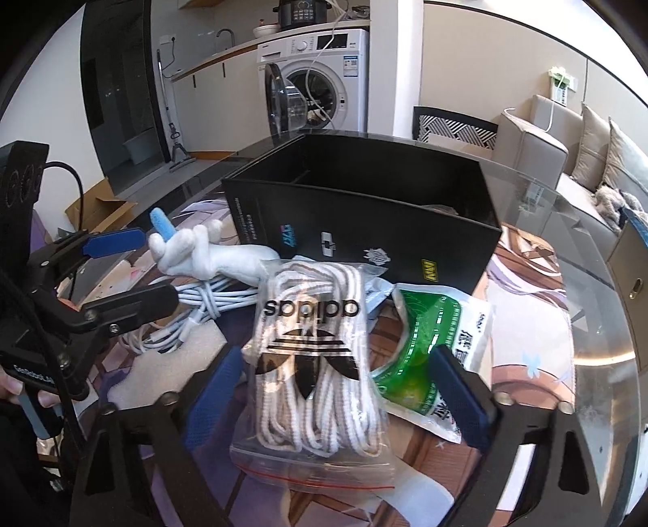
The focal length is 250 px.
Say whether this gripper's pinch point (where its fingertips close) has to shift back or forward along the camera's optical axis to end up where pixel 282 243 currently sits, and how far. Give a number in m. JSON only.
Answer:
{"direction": "forward", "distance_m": 0.043}

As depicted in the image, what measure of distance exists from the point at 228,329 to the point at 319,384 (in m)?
0.085

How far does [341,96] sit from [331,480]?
1.251 metres

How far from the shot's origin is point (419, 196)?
0.218 meters

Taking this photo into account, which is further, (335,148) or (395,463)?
(335,148)

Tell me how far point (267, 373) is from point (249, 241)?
0.374ft

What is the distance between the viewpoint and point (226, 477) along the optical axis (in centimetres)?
8.9

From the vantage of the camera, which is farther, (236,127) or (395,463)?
(236,127)

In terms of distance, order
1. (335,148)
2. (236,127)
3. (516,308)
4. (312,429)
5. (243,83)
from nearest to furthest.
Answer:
(312,429)
(516,308)
(335,148)
(243,83)
(236,127)

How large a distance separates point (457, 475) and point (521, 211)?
43.8 centimetres

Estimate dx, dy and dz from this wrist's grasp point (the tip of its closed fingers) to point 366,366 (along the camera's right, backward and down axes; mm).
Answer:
(12, 27, 0)

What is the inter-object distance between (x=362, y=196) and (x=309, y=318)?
0.067 metres

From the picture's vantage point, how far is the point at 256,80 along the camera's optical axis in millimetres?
1079

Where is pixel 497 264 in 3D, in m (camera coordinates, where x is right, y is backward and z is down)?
(0.145, -0.190, -0.014)

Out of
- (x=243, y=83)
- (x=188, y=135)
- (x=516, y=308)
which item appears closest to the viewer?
(x=516, y=308)

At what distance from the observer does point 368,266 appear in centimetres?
15.5

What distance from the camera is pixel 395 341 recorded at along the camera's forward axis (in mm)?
146

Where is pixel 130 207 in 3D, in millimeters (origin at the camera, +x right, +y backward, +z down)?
(-950, -814, -338)

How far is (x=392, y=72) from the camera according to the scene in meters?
0.764

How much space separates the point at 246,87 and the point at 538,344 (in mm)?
1765

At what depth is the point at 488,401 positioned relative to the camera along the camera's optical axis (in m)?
0.064

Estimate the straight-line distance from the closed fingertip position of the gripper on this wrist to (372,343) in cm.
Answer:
2.7

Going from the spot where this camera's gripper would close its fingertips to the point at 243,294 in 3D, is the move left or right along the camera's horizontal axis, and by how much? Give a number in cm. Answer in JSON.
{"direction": "left", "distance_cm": 6.1}

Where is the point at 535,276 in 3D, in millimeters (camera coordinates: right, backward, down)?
(188, -179, -4)

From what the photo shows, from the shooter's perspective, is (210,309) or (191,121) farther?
(191,121)

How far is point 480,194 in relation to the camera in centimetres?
15.2

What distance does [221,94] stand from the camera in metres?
1.238
